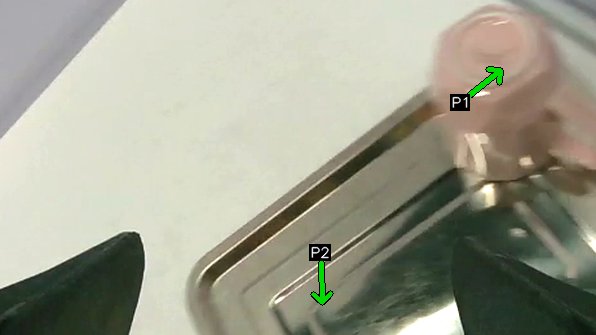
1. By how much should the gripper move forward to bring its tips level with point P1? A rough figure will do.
Around 141 millimetres
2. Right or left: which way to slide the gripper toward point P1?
Right
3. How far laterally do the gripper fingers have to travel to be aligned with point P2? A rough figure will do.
Right by 15 millimetres
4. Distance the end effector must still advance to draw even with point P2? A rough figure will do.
Around 100 millimetres
